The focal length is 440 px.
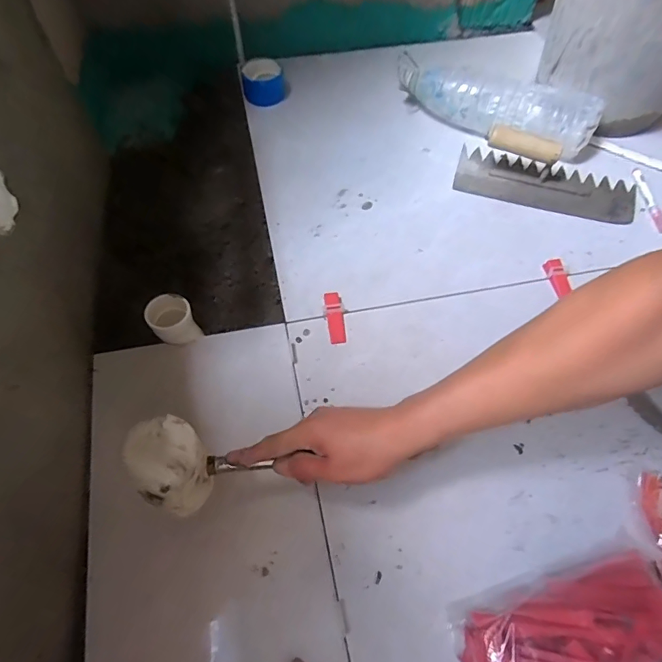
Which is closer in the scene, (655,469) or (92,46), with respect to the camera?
(655,469)

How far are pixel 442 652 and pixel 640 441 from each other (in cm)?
33.8

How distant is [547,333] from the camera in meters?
0.33

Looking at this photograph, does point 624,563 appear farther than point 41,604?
Yes

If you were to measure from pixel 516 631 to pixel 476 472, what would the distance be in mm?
157

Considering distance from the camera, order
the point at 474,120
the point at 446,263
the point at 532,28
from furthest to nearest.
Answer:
the point at 532,28
the point at 474,120
the point at 446,263

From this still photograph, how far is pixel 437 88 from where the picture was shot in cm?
75.6

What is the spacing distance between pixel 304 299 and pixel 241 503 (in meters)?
0.28

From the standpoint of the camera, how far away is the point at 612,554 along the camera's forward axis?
0.44 metres

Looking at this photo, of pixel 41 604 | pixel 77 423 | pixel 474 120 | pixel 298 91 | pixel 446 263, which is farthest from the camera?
pixel 298 91

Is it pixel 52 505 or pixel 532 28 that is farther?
pixel 532 28

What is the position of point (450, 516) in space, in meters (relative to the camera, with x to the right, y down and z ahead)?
(0.132, 0.208, 0.475)

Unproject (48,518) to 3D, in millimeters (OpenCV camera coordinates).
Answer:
(-260, 174, 392)

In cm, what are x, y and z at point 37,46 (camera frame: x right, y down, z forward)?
(-36.5, -34.9, 57.5)

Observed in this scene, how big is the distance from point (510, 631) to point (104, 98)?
3.044 ft

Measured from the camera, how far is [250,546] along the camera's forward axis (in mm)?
455

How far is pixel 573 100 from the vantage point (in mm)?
727

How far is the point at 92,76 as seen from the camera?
739 mm

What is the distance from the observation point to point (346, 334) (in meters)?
0.59

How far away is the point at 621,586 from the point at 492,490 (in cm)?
14.3

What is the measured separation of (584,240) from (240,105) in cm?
61.7

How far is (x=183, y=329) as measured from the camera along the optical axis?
0.58 metres

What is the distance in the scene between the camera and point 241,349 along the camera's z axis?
57.5 cm
